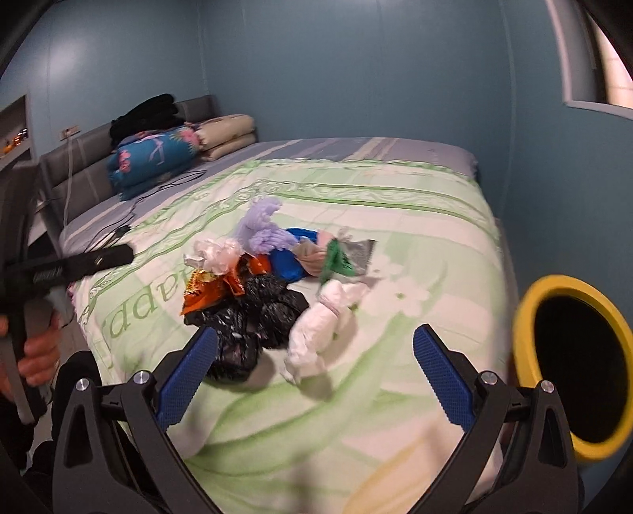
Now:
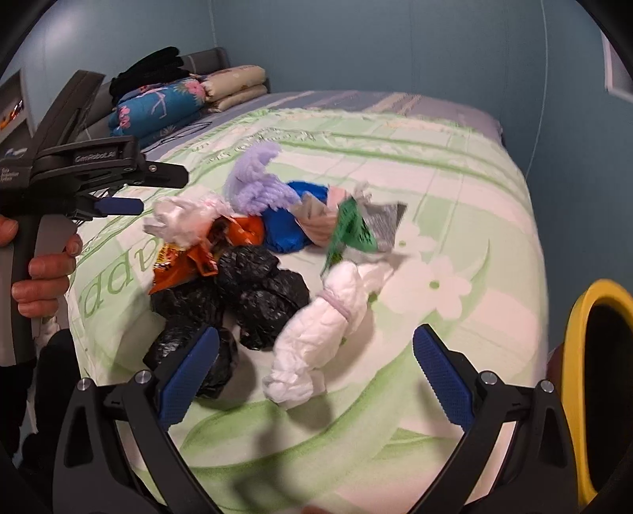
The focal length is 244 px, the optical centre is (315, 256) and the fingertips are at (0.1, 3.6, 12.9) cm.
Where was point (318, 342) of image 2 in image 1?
[318, 328]
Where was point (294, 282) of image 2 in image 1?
[299, 298]
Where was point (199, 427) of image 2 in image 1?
[231, 406]
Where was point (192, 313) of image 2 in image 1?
[223, 324]
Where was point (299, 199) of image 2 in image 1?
[297, 242]
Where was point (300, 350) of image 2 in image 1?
[307, 335]
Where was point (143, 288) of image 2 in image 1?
[169, 313]
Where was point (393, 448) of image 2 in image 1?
[379, 405]
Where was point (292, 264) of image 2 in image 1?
[295, 288]
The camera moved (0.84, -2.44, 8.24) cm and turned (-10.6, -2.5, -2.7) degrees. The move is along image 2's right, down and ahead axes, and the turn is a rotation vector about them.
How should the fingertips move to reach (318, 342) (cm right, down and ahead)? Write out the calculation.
Same point in image 1: (318, 328)
Lens distortion: small
Corrected for the turn = (318, 328) rotated by (10.6, 2.5, 2.7) degrees = (326, 281)
Disparity in y = 281 − 342 = -61 px
Pixels from centre = 281 − 256 = 25 px
Depth = (focal length × move down − pixels from centre × move ahead) ÷ disparity = (244 × (-2.44) − 25 × 8.24) ÷ (-61) = (-595.36 − 206) ÷ (-61) = -801.36 ÷ (-61) = 13.1 cm
Right of the camera ≈ 0.1 cm
Down from the camera ≈ 4.8 cm
Offset = (right, down, depth) − fingertips = (0.1, 4.8, 13.1) − (0.1, 3.6, 12.9) = (0.0, 1.2, 0.2) cm
Is that point where the fingertips would close? maybe
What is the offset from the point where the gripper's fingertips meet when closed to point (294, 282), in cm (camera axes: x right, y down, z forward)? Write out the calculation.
Same point in image 1: (299, 298)
Lens distortion: small
Corrected for the turn = (299, 298) rotated by (10.6, 2.5, 2.7) degrees = (309, 252)
Disparity in y = 252 − 282 = -30 px
Pixels from centre = 252 − 256 = -4 px
Depth = (focal length × move down − pixels from centre × move ahead) ÷ disparity = (244 × (-2.44) − (-4) × 8.24) ÷ (-30) = (-595.36 − (-32.96)) ÷ (-30) = -562.4 ÷ (-30) = 18.7 cm
Right of the camera = (x − centre x) × depth ÷ focal length = (294 − 315) × 18.7 ÷ 244 = -1.6 cm
Down from the camera = (y − centre y) × depth ÷ focal length = (282 − 256) × 18.7 ÷ 244 = 2.0 cm
Offset = (right, down, depth) − fingertips = (-1.6, 2.0, 18.7) − (0.1, 3.6, 12.9) = (-1.7, -1.6, 5.8) cm
Is that point where the fingertips would close? no
